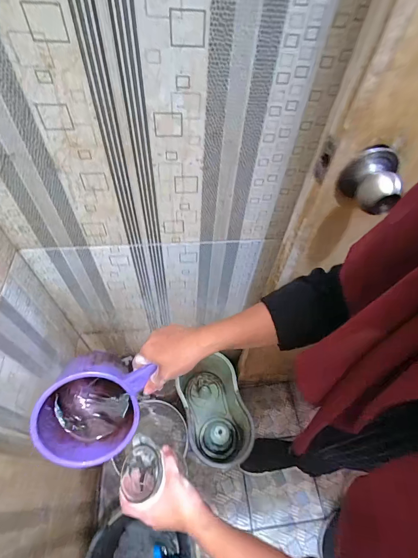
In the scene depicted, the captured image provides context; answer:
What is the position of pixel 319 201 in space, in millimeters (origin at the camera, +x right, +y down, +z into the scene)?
(157, -111, 409)

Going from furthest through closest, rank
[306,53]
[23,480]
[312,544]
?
[312,544] → [23,480] → [306,53]

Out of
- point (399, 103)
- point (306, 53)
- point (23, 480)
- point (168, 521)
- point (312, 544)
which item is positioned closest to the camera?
point (399, 103)

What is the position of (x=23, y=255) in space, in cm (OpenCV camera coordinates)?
(-37.5, -4.7, 58.0)

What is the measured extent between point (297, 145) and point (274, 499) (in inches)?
43.25

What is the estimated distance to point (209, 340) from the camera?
37.8cm

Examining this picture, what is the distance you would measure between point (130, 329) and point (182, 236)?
43.7cm

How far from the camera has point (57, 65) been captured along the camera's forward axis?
33.4 centimetres

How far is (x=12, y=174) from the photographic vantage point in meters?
0.443

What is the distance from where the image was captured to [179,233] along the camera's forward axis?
580 mm

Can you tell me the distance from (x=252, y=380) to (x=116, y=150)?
988mm

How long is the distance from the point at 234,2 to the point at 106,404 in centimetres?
56.3

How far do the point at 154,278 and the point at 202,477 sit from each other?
76.8cm

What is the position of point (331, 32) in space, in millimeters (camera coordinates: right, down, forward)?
(142, -286, 333)

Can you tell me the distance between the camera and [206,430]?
1089 millimetres

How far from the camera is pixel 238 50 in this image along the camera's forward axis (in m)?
0.344

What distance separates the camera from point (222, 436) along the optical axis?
97.2 centimetres

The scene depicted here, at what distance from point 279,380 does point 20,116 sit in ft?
3.777

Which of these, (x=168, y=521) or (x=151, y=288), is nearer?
(x=168, y=521)

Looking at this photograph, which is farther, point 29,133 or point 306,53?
point 29,133

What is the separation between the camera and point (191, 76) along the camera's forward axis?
359mm

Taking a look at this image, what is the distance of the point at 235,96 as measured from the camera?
0.385m

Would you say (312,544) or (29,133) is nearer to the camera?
(29,133)
